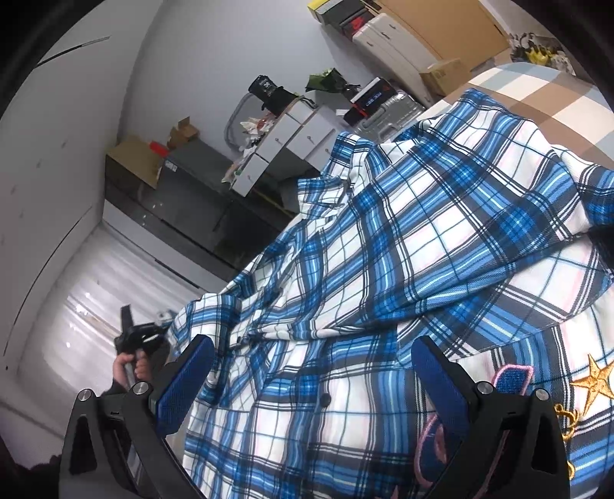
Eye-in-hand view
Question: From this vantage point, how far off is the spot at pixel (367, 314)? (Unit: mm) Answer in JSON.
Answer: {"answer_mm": 161}

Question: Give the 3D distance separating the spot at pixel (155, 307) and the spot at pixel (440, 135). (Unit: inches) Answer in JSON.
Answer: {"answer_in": 125.2}

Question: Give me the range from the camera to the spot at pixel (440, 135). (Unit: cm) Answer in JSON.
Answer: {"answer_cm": 20.4}

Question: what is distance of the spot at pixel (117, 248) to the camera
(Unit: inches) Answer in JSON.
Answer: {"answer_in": 88.5}

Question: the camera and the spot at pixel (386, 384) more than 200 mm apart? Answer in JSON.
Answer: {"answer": false}

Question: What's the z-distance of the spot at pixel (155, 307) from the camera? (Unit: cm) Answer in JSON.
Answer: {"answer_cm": 244.9}

